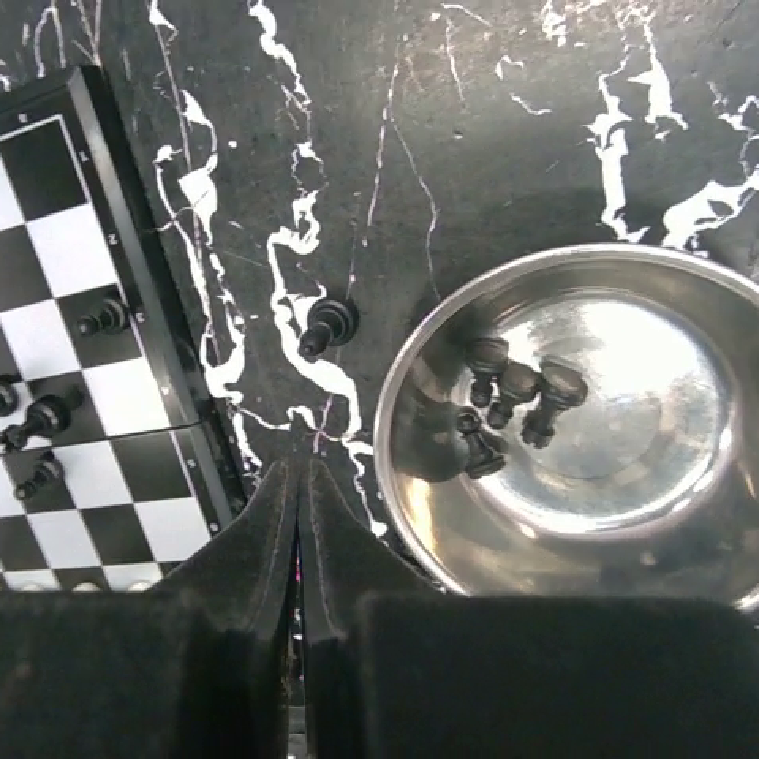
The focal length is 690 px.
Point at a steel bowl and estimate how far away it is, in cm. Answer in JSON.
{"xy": [680, 498], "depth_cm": 24.5}
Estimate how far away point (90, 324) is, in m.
0.262
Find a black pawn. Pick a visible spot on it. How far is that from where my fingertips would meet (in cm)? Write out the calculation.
Where the fingertips would meet: pixel (298, 478), depth ≈ 14.9 cm
Black pawn: pixel (331, 320), depth ≈ 25.5 cm
Forward = object depth − fingertip depth = 25.5 − 14.9 = 10.6 cm
Right of the fingertips ≈ 1.1 cm
Down from the fingertips ≈ -4.5 cm
Straight-line distance = √(forward² + right² + down²) = √(10.6² + 1.1² + (-4.5)²) = 11.6 cm
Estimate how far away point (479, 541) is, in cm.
25.8
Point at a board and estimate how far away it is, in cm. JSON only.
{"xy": [5, 190], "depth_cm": 26.8}
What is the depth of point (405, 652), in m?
0.032
